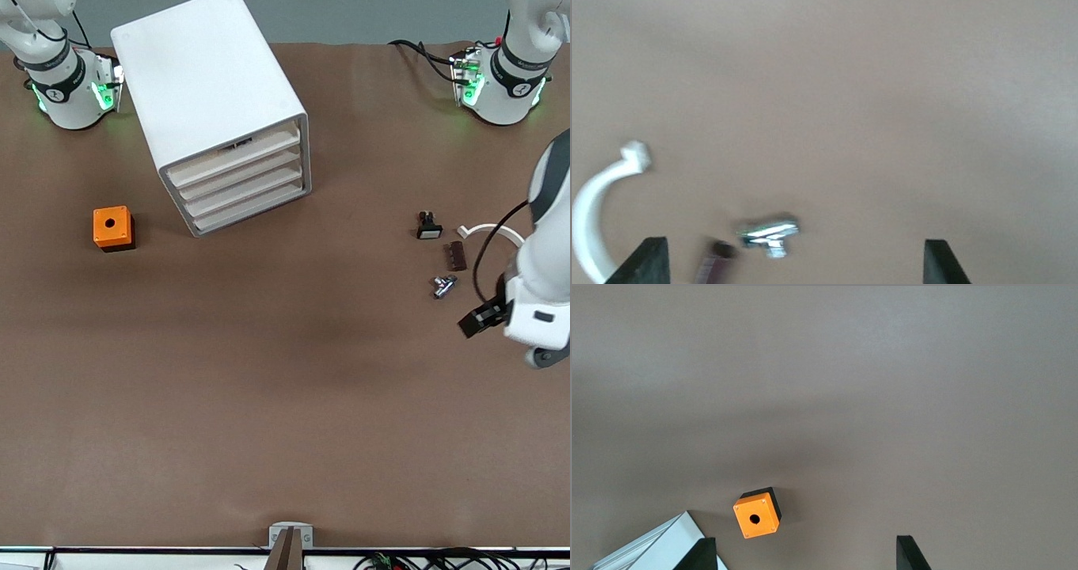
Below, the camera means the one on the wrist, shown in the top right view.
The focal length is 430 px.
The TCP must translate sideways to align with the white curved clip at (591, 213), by 24 centimeters left.
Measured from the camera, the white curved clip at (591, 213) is 47 centimeters away.
